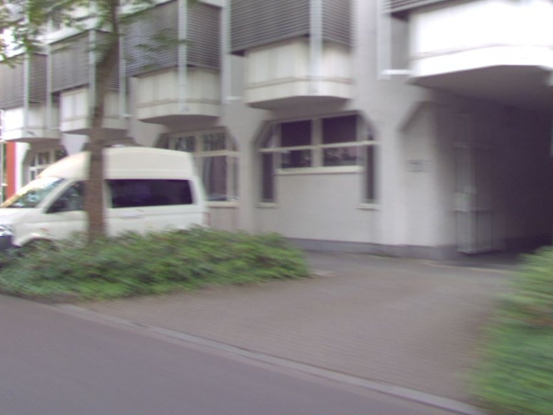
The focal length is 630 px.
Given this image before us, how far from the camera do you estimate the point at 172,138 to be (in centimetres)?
1932

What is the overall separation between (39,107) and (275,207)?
11904 millimetres

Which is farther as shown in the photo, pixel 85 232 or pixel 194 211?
pixel 194 211

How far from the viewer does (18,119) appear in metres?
23.9

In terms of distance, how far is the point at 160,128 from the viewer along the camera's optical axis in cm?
1933

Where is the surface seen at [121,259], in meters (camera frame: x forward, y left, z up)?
(9.77, 2.27, -0.74)

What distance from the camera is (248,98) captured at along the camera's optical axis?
14.5m

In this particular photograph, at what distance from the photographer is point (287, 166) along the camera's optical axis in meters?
17.4

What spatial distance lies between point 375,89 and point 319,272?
13.9 feet

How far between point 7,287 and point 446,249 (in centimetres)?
793

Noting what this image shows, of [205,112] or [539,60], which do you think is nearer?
[539,60]

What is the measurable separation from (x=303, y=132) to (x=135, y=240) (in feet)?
16.8

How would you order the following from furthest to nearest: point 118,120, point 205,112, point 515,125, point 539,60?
point 118,120
point 205,112
point 515,125
point 539,60

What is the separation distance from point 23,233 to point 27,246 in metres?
0.34

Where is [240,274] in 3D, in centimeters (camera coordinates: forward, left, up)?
(1020, 54, -102)

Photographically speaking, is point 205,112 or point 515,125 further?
point 205,112

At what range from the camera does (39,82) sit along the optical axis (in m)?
23.5

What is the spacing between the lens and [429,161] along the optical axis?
12.6 m

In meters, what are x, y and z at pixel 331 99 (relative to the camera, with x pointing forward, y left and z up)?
(13.91, -1.23, 2.32)

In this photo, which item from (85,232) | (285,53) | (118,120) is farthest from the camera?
(118,120)

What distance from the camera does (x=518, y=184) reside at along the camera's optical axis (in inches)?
597

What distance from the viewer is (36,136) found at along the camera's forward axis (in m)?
23.7

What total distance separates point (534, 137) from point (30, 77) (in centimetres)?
1721
